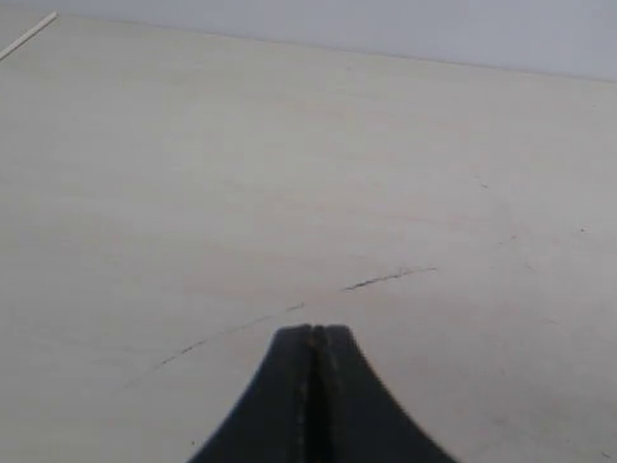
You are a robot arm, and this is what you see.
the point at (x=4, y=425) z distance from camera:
28.8 cm.
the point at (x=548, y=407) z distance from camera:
32.1 cm.
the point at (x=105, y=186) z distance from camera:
43.5 cm.
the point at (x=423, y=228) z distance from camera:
42.8 cm.
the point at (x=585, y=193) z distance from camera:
47.6 cm.
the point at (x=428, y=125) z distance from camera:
54.2 cm.
